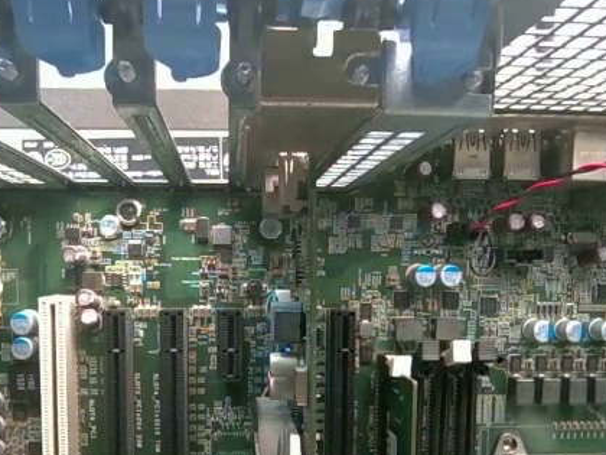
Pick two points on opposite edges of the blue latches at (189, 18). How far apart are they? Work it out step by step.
True span ≈ 1.1 cm
Endpoints: (143, 18), (217, 18)
Span in pixels = 217 - 143 = 74 px
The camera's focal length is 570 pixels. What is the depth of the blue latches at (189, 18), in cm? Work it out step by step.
Distance from the camera = focal length · true span / span in pixels = 570 · 1.1 / 74 = 8.5 cm
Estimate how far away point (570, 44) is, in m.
0.120
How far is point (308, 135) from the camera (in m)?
0.121
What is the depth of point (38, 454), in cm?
21.1
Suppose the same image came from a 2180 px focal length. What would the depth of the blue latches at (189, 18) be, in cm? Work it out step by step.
Distance from the camera = focal length · true span / span in pixels = 2180 · 1.1 / 74 = 32.4 cm
